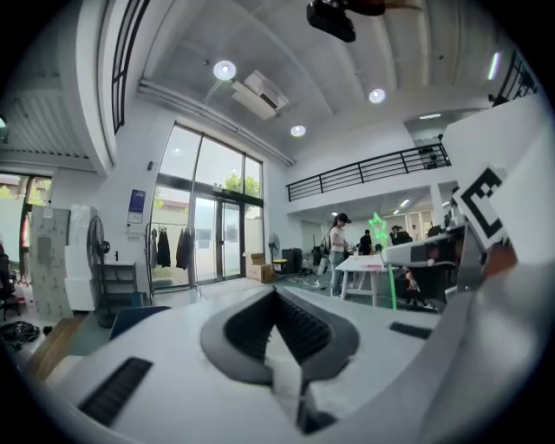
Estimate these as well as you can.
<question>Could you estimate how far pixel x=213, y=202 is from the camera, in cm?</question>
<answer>346.1 cm</answer>
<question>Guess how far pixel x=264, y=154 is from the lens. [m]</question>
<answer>4.901 m</answer>
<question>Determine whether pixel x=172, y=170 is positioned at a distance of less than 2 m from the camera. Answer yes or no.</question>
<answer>No</answer>
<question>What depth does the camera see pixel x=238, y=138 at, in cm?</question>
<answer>396.9 cm</answer>
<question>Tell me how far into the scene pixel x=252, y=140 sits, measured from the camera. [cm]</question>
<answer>417.5 cm</answer>
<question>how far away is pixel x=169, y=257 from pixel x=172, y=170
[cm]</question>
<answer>209.5 cm</answer>
